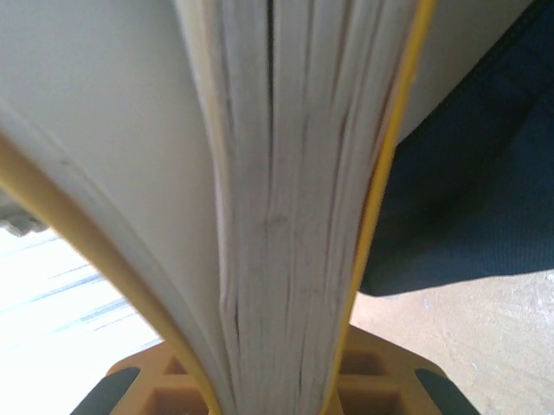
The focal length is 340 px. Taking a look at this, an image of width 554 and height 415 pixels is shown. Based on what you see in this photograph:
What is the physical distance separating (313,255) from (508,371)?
0.190 meters

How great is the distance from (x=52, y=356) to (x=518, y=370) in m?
0.779

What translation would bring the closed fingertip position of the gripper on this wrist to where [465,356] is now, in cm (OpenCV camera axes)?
(11.6, 5.9, 11.2)

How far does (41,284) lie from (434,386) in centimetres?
80.9

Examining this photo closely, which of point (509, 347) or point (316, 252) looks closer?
point (316, 252)

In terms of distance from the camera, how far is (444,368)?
0.228 m

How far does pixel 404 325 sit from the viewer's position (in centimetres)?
25.4

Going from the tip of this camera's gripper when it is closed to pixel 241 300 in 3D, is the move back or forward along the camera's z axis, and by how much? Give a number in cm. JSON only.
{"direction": "back", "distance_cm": 3.8}

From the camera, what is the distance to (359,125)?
5.2cm

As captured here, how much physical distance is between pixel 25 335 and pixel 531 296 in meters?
0.810

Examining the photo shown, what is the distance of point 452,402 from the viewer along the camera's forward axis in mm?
54

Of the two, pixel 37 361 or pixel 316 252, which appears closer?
pixel 316 252

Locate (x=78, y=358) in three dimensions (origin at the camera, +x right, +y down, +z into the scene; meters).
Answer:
(-0.399, 0.310, 0.685)

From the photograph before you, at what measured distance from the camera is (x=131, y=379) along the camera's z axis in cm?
5.9

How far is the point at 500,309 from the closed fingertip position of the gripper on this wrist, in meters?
0.141

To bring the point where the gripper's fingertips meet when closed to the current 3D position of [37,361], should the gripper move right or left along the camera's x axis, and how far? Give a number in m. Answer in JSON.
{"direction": "left", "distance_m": 0.461}

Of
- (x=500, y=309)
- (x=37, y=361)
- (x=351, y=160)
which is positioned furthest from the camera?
(x=37, y=361)

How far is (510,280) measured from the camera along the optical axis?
0.162 m

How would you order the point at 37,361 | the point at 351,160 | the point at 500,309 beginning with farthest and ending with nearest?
the point at 37,361, the point at 500,309, the point at 351,160

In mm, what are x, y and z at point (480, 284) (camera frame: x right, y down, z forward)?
(109, 42, 179)

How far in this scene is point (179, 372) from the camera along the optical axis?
2.73 inches

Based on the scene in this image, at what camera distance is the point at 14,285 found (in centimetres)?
66.3

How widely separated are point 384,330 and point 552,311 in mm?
148

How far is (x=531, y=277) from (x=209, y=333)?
0.159m

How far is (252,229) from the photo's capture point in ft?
0.177

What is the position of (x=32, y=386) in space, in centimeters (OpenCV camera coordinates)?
(-46.2, 34.6, 64.4)
